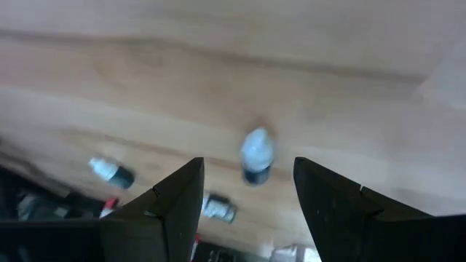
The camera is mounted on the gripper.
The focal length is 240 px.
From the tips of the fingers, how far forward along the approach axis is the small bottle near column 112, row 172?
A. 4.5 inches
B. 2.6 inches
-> A
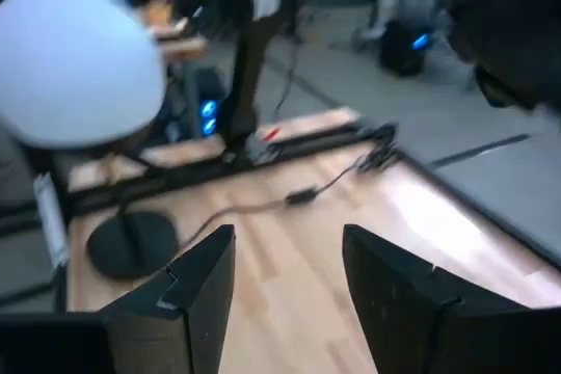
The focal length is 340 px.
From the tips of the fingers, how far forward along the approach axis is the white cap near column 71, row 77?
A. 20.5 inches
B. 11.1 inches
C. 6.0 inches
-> B
